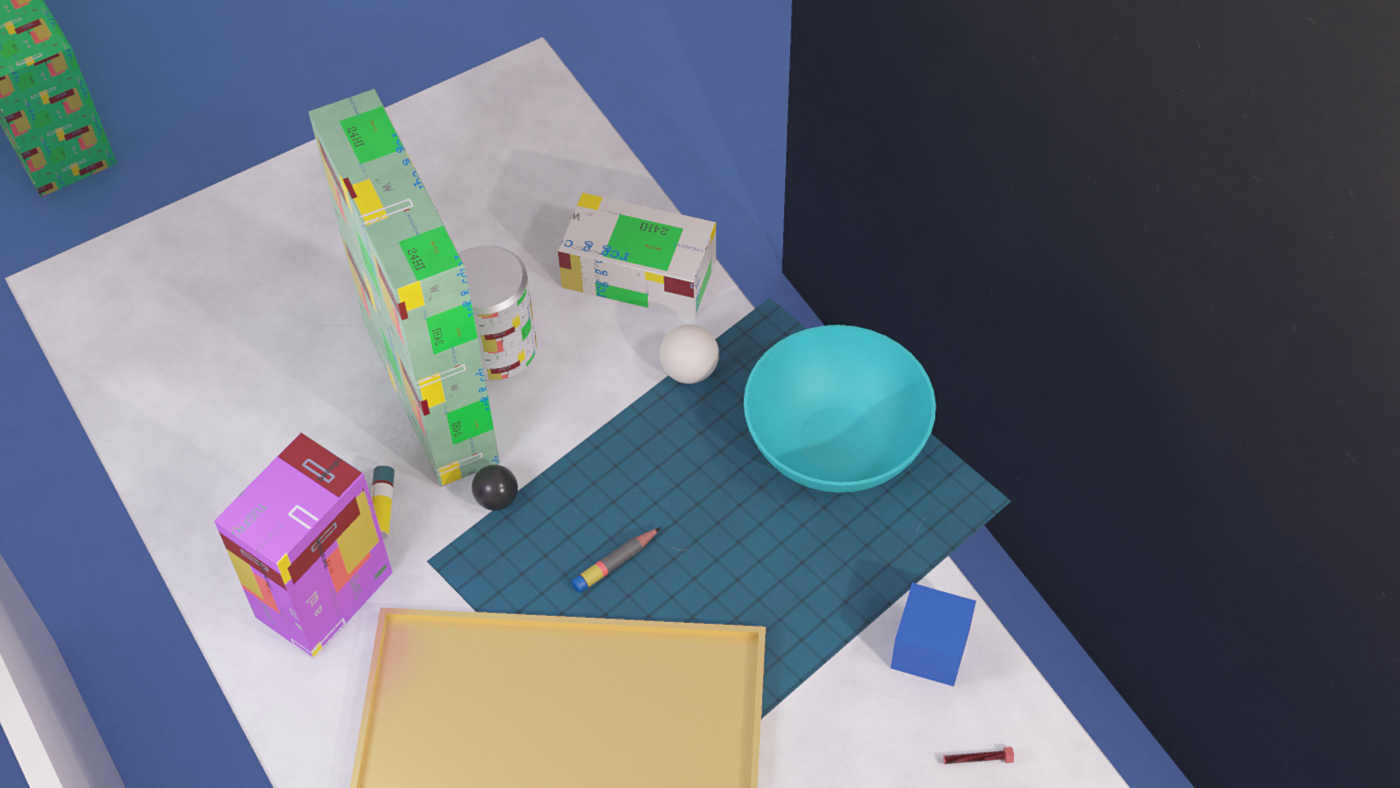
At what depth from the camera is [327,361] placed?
181.6cm

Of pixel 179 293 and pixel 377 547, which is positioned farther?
pixel 179 293

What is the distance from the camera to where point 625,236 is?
1.82m

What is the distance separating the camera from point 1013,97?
6.215ft

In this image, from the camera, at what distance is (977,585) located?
94.15 inches

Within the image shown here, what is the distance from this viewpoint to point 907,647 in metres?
1.60

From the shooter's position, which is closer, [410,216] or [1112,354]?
[410,216]

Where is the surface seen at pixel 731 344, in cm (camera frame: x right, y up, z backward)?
(2.9, 4.5, -182.1)

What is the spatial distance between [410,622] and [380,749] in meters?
0.11

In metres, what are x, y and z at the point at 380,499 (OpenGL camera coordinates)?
(-0.273, -0.090, -1.714)

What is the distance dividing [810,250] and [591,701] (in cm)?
102.4

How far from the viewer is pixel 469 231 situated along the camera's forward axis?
189.7 cm

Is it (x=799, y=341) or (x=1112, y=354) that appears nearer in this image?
(x=799, y=341)

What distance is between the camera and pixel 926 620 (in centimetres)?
160.6

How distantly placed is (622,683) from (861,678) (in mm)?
195

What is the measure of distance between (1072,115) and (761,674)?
0.59 metres

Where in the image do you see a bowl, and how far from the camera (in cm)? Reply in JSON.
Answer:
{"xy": [839, 407], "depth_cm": 177.7}

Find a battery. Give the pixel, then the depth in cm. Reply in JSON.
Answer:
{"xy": [383, 496], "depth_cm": 171.7}

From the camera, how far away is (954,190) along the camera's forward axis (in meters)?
2.09
